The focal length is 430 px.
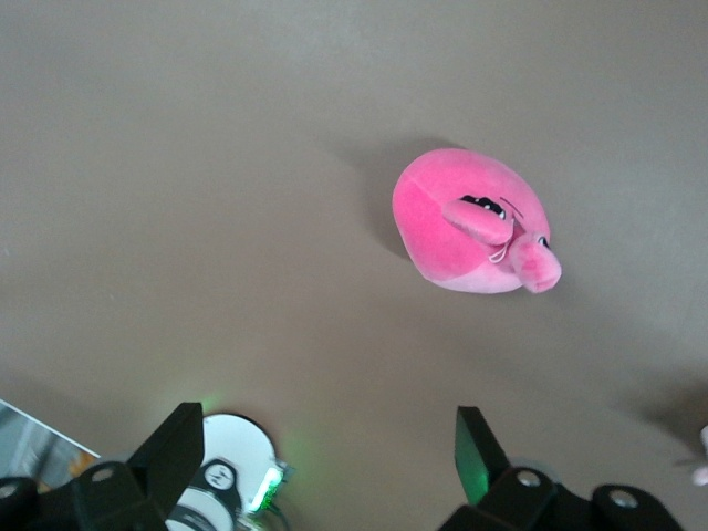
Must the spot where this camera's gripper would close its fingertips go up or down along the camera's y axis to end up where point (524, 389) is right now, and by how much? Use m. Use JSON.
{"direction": "down", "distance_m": 0.105}

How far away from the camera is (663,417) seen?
580 millimetres

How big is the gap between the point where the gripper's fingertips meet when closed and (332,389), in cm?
49.0

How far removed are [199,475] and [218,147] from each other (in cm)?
47.2

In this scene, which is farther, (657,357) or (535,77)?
(657,357)

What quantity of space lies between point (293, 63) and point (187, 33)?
134 millimetres

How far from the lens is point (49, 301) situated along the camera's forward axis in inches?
25.90

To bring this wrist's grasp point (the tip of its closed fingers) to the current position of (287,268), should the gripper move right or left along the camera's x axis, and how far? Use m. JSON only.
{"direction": "left", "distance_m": 0.086}

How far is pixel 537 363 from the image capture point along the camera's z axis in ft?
1.909

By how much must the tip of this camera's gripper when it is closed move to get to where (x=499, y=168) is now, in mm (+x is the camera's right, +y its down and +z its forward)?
(154, -165, 267)

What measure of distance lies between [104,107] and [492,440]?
621 mm

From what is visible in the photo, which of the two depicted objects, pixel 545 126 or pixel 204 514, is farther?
pixel 204 514

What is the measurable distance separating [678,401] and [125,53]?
845 mm

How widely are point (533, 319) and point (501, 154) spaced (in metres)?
0.219

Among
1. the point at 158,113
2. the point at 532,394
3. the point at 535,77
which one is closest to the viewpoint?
the point at 535,77

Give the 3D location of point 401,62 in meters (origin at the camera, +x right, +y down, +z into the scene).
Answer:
(0.050, -0.238, 0.489)

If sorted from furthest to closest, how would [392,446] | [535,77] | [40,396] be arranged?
[40,396]
[392,446]
[535,77]

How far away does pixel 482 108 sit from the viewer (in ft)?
1.615

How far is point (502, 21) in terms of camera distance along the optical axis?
0.462 m

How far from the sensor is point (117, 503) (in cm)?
9.4

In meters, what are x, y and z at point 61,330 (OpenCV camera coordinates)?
(-0.467, 0.095, 0.672)

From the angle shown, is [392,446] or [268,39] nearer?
[268,39]

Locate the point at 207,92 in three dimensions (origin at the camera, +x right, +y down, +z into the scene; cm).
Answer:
(-18.5, -22.0, 52.8)

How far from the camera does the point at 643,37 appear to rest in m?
0.450

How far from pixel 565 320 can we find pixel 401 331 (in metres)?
0.216

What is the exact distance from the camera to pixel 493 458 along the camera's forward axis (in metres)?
0.116

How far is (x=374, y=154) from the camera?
1.722 ft
